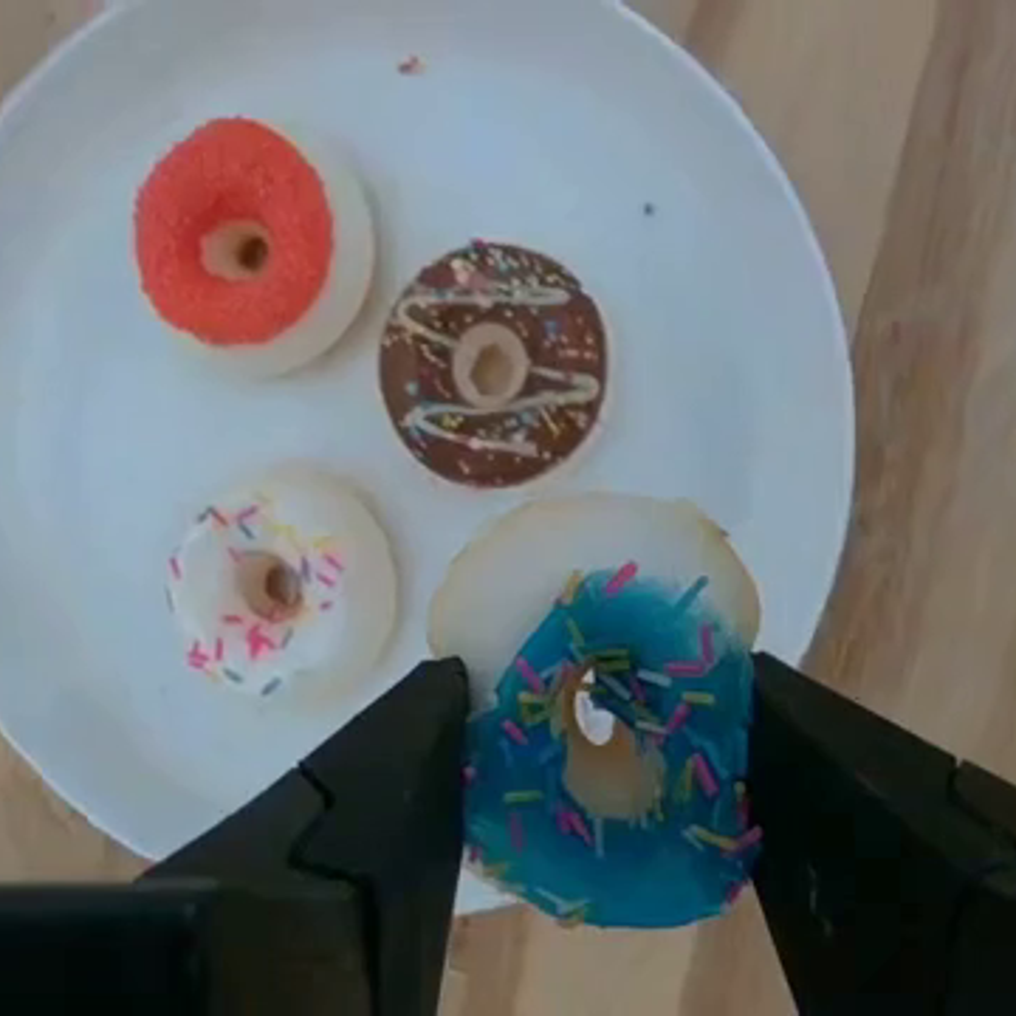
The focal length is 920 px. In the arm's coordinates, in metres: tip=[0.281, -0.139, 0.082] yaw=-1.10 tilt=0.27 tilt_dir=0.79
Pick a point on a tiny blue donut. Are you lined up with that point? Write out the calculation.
Tiny blue donut: pixel (608, 746)
Spot straight below the gripper: (586, 675)
Offset right in the picture: about 0.002 m
Offset up in the picture: about -0.004 m
Picture right, in the arm's axes = (cos(yaw), sin(yaw)) = (cos(-1.10), sin(-1.10)) = (0.454, -0.891)
Picture up, in the arm's axes = (-sin(yaw), cos(yaw)) = (0.891, 0.454)
Move = offset right * picture right + offset up * picture up = 0.002 * (0.454, -0.891) + (-0.004) * (0.891, 0.454) = (-0.003, -0.004) m
New position = tip + move = (0.281, -0.139) + (-0.003, -0.004) = (0.278, -0.143) m
Length of the move = sqrt((-0.003)^2 + (-0.004)^2) = 0.005 m
Lined up (within 0.02 m)? 0.005 < 0.02, so yes
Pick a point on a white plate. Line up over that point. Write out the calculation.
White plate: pixel (46, 424)
Spot straight below the gripper: (586, 675)
Offset right in the picture: about -0.121 m
Offset up in the picture: about 0.031 m
Picture right, in the arm's axes = (cos(yaw), sin(yaw)) = (cos(-1.10), sin(-1.10)) = (0.454, -0.891)
Picture up, in the arm's axes = (-sin(yaw), cos(yaw)) = (0.891, 0.454)
Move = offset right * picture right + offset up * picture up = -0.121 * (0.454, -0.891) + 0.031 * (0.891, 0.454) = (-0.027, 0.122) m
New position = tip + move = (0.281, -0.139) + (-0.027, 0.122) = (0.254, -0.017) m
Length of the move = sqrt((-0.027)^2 + 0.122^2) = 0.125 m
Lined up to begin with (within 0.02 m)? 0.125 >= 0.02, so no
